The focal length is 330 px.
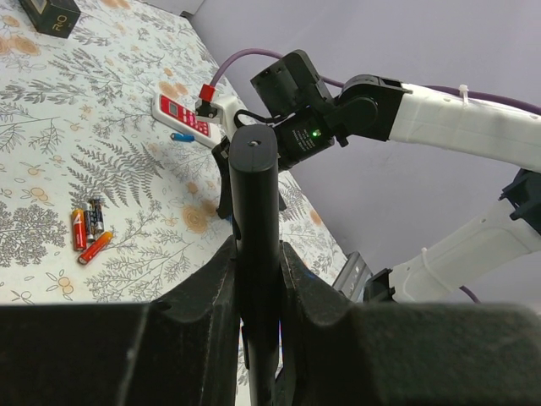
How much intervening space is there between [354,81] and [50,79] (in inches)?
14.52

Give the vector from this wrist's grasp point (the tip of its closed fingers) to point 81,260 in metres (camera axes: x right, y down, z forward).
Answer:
(-0.173, 0.034, 0.166)

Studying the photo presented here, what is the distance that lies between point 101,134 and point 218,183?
195 mm

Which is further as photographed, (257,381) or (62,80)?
(62,80)

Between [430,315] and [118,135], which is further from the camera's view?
[118,135]

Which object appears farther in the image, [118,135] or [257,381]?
[118,135]

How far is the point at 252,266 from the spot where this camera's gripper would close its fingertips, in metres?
0.047

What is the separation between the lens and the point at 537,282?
0.659m

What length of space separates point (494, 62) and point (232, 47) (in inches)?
22.52

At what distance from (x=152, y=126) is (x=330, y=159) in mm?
434

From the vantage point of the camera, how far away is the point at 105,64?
0.496 metres

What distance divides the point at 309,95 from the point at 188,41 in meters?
0.507

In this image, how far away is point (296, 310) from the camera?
0.071m

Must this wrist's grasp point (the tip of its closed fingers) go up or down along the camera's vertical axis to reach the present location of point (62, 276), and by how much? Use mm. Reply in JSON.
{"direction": "down", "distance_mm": 46}

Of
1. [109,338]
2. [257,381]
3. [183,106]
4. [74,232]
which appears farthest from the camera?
[183,106]

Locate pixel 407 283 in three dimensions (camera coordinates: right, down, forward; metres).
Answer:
(0.206, 0.111, 0.472)

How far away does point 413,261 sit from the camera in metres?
0.482

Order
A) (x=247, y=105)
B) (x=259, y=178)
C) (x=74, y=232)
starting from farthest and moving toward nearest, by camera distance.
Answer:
(x=247, y=105) → (x=74, y=232) → (x=259, y=178)

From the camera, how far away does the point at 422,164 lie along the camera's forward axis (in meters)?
0.705

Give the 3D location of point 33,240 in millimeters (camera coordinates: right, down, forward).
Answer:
(-210, 31, 298)

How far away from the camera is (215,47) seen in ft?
2.797

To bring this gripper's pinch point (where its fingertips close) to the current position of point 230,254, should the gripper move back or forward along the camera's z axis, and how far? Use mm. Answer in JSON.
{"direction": "back", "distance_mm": 30}

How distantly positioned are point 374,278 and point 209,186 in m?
0.305

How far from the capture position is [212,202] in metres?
0.516

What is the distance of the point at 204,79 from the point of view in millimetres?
716

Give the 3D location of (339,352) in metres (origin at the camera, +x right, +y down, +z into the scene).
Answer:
(0.009, 0.017, 0.038)

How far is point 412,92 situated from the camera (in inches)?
13.77
